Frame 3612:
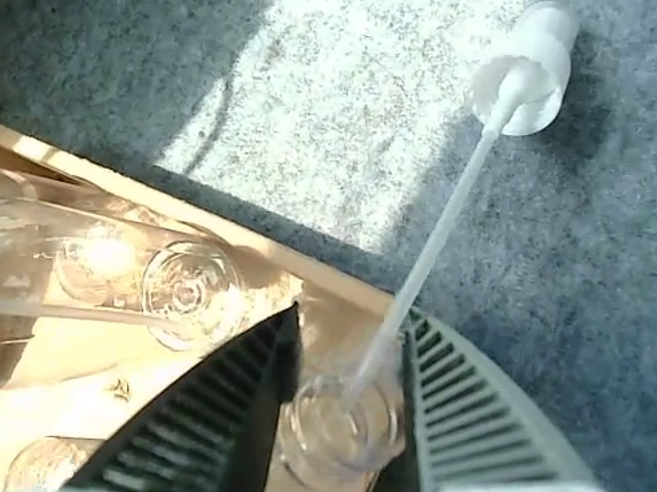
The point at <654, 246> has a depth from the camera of 17 centimeters.
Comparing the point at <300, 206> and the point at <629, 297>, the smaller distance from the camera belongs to the point at <629, 297>.
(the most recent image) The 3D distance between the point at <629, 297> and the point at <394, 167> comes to 8 centimeters.
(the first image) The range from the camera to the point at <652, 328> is 17 centimeters.
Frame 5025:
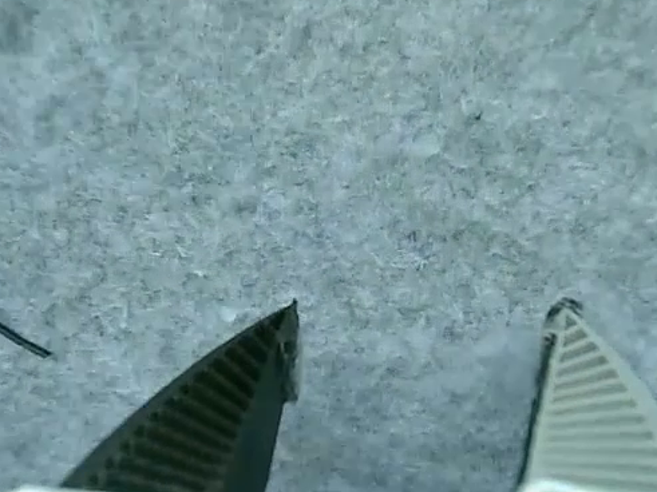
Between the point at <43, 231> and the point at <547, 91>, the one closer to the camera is the point at <547, 91>.
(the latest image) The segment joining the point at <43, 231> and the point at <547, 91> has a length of 13 centimeters.
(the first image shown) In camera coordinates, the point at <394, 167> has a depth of 19 centimeters.
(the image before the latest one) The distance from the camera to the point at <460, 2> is 19 centimeters.
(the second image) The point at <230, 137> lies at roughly 14 centimeters from the camera.
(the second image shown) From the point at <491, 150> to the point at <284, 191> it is 5 centimeters.
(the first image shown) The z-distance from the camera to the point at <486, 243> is 18 centimeters.
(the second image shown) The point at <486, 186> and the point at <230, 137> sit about 6 centimeters from each other.
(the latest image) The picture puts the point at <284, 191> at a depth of 14 centimeters.
